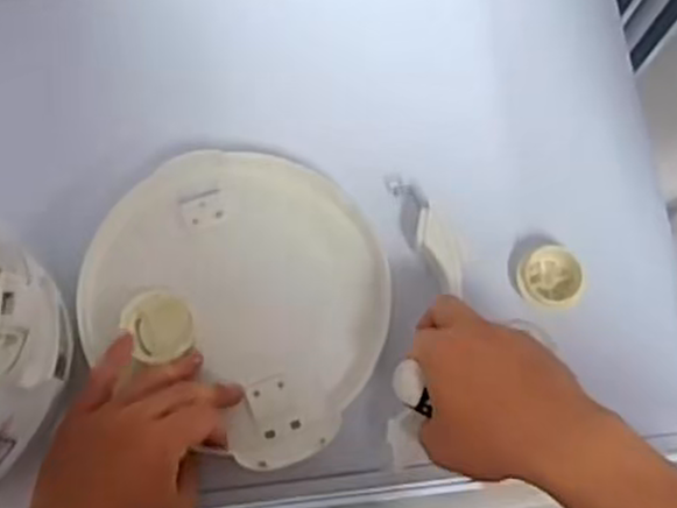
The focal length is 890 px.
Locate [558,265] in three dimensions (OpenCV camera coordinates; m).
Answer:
(0.158, 0.008, 0.646)

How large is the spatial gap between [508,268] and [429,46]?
0.176 meters

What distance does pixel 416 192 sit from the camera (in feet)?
2.116

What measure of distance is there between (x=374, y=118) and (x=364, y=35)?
0.206ft

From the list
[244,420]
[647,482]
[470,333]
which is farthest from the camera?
[244,420]

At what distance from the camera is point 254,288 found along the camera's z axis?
629mm

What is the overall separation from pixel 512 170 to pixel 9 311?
0.382 metres

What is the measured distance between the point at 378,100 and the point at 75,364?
289mm

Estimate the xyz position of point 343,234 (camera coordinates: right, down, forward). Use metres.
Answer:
(0.003, -0.014, 0.633)

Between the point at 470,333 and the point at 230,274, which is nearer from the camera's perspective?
the point at 470,333

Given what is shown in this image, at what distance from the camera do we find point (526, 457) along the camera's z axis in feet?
1.524

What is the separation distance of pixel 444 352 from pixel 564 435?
0.311 ft

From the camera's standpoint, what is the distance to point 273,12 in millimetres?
678

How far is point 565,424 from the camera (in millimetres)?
457

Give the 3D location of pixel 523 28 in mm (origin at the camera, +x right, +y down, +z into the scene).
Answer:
(138, -168, 669)

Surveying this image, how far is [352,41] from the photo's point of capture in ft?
2.206

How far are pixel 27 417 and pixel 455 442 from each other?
0.246 metres

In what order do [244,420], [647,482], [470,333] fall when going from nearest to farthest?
1. [647,482]
2. [470,333]
3. [244,420]

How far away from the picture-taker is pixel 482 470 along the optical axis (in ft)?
1.585

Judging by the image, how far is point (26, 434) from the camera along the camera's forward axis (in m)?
0.521

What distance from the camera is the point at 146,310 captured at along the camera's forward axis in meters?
0.612

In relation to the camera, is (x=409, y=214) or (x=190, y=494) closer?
(x=190, y=494)

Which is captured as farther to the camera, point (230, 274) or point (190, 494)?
point (230, 274)
